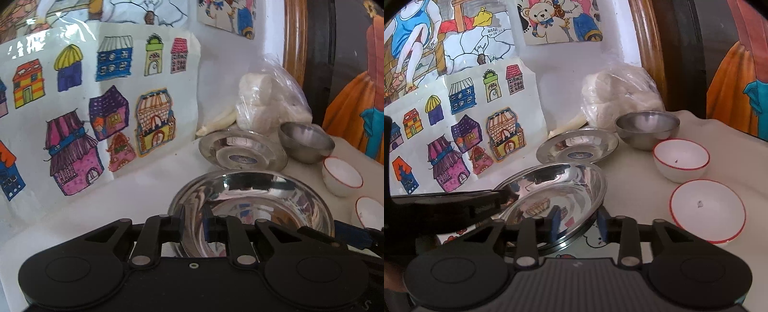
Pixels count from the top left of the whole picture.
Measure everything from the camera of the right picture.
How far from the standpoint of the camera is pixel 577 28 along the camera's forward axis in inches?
14.40

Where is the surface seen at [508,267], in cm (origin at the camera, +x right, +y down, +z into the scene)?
(-2.4, 3.5, 5.1)

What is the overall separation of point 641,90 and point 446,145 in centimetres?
41.9

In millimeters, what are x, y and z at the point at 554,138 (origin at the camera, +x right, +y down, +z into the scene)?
(-52, -60, 384)

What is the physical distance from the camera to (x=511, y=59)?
0.300m

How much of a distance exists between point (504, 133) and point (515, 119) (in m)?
0.040

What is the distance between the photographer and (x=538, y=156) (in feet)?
1.098

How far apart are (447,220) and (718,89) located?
79.0 cm

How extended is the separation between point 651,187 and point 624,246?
0.611ft

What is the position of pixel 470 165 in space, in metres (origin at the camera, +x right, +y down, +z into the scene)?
(-0.222, -0.002, 0.317)

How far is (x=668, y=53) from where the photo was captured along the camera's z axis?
431mm

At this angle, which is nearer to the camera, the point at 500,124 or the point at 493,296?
the point at 493,296

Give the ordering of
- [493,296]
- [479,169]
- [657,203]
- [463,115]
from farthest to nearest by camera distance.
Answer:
1. [479,169]
2. [463,115]
3. [657,203]
4. [493,296]

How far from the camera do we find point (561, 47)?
0.363m

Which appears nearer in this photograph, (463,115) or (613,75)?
(463,115)

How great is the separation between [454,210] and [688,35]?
31.47 inches

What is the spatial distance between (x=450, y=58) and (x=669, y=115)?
443mm

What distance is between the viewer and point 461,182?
0.314m

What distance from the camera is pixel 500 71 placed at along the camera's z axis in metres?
0.297

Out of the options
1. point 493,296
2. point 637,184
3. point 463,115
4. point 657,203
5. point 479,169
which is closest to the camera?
point 493,296

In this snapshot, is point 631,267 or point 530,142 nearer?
point 631,267

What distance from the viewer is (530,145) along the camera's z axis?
0.393 metres

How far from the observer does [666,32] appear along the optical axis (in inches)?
15.78
